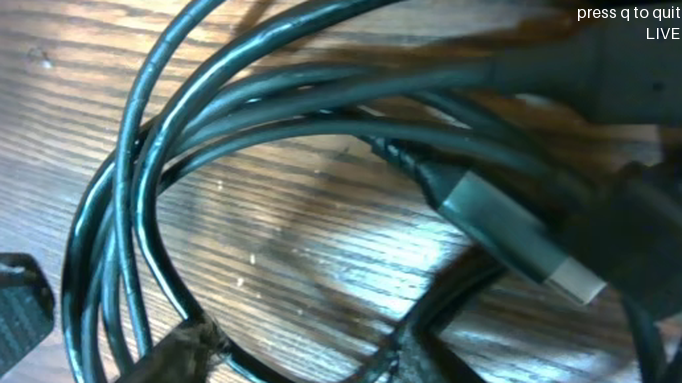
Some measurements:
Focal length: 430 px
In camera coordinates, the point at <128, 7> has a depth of 10 cm.
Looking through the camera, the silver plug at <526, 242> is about 7 cm away.
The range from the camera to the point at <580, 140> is 8 cm.
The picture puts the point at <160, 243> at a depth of 10 cm.
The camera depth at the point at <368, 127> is 8 cm.
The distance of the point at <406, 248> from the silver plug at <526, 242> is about 3 cm.
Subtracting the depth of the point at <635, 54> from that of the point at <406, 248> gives 4 cm.
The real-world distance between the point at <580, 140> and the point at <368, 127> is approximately 4 cm.
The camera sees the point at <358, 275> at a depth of 11 cm.
